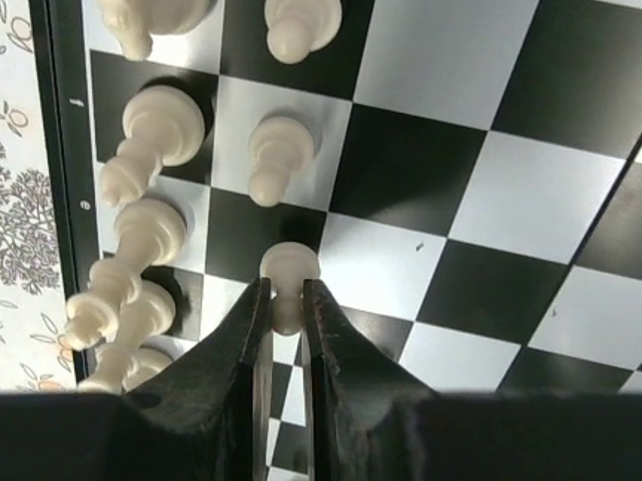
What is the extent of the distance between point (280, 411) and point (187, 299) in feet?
0.19

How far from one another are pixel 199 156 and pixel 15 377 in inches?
6.47

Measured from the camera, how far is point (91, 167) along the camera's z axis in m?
0.15

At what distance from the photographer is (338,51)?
12.6cm

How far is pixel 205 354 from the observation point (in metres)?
0.10

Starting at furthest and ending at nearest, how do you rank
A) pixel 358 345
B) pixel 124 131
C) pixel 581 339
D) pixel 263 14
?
pixel 581 339
pixel 124 131
pixel 263 14
pixel 358 345

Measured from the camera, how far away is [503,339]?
0.564 ft

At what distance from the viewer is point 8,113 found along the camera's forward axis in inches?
6.53

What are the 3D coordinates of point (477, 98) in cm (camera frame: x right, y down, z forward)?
(3.4, -3.1, 12.9)

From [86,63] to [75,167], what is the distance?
1.23 inches

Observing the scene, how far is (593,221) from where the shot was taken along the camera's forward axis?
14.5cm

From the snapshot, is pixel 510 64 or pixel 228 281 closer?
pixel 510 64

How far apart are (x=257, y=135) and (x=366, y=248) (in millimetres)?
44

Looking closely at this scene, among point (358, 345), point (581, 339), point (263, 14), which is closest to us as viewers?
point (358, 345)

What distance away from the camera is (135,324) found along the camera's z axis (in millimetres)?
169

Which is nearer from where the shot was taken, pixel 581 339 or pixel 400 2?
pixel 400 2

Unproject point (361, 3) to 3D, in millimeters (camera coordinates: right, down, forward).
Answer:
(8, -49, 120)

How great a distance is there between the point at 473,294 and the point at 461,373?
0.107 ft

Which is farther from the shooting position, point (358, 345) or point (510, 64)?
point (510, 64)

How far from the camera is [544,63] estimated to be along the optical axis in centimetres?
12.3

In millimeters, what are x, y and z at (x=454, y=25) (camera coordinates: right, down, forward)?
(27, -45, 120)

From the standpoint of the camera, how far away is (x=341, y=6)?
0.12 m

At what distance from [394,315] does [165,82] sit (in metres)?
0.09
